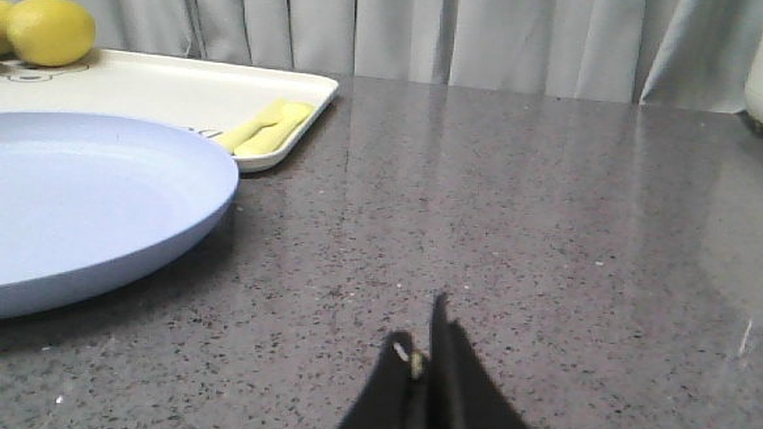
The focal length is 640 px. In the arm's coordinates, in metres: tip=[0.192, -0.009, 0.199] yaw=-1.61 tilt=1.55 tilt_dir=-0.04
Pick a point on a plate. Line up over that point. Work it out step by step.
Plate: at (109, 196)
Spot straight below the gripper: below the image
Error right in the image ≈ -0.177 m
Error up in the image ≈ 0.252 m
Image right, in the arm's axes = (cos(yaw), sin(yaw)) = (cos(-1.61), sin(-1.61)) = (-0.039, -0.999)
Image up, in the arm's axes = (-sin(yaw), cos(yaw)) = (0.999, -0.039)
Move = error right × image right + error up × image up = -0.177 × (-0.039, -0.999) + 0.252 × (0.999, -0.039) = (0.259, 0.167) m
Goal = tip + move = (0.192, -0.009) + (0.259, 0.167) = (0.451, 0.158) m
Distance to move = √(0.259² + 0.167²) = 0.308 m
Lined up already (within 0.02 m)? 0.308 ≥ 0.02, so no
